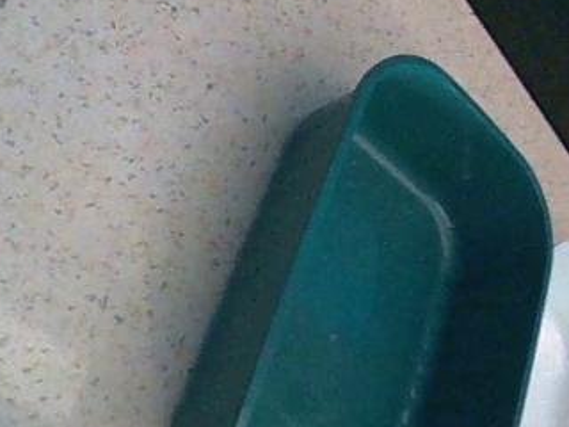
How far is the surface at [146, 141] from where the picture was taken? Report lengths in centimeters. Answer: 30.4 centimeters
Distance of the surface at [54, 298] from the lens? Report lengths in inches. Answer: 10.5 inches
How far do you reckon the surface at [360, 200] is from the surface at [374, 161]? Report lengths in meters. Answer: 0.025 meters
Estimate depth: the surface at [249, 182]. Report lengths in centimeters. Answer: 33.8 centimeters
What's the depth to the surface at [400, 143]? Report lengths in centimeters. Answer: 38.1 centimeters
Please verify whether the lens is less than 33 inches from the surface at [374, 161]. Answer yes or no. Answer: yes
